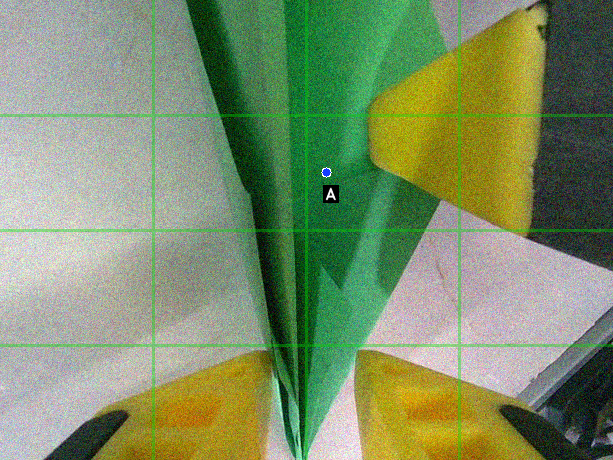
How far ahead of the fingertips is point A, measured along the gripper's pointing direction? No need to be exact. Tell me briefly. 15 mm.
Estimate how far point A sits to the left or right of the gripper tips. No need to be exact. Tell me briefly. Maybe 3 mm right.
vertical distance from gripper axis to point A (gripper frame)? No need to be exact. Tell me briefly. Approximately 46 mm up.
